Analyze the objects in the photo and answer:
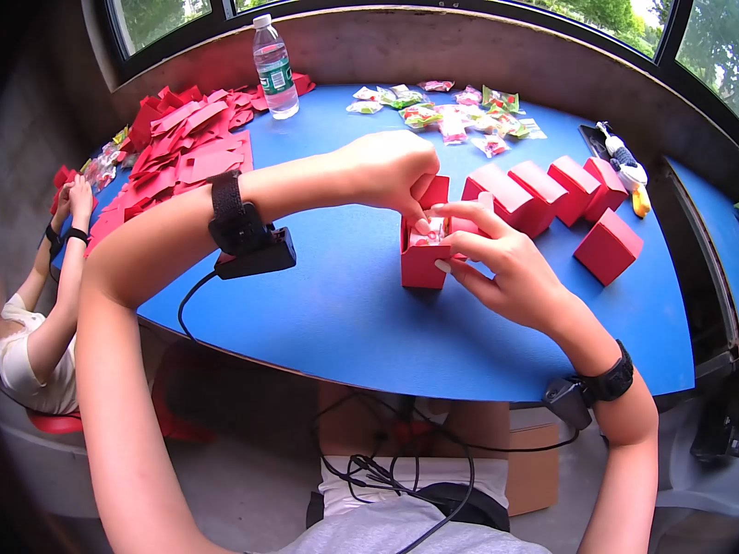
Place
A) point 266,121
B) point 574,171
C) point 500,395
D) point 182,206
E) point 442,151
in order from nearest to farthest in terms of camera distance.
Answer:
1. point 182,206
2. point 500,395
3. point 574,171
4. point 442,151
5. point 266,121

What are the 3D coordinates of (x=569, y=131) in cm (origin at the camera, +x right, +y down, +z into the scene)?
(41.0, -30.4, 42.6)

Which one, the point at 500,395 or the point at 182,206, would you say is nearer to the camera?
the point at 182,206

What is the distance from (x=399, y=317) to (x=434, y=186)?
0.461 ft

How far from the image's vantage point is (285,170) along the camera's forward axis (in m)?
0.183

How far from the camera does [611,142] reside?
359 mm

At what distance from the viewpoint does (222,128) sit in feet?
1.583

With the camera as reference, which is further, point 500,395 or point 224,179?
point 500,395

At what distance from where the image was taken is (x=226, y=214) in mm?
166

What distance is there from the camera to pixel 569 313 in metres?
0.191

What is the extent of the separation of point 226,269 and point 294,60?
59.4cm

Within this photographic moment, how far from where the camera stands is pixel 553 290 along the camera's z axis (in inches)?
7.76

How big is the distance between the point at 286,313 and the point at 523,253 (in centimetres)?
25.1

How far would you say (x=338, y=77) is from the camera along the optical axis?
55.6 cm

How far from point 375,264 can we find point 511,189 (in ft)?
0.577

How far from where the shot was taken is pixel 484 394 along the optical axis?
0.251 m

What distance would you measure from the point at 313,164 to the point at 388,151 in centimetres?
5.9

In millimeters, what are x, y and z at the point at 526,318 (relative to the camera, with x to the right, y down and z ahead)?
(125, 35, 203)

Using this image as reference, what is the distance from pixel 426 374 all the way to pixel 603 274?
0.256 meters

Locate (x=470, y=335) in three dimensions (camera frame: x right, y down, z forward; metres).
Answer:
(0.104, 0.062, 0.281)

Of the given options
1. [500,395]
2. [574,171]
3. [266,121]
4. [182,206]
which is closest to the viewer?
[182,206]

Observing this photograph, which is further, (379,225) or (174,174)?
(174,174)

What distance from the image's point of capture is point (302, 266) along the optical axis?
336mm
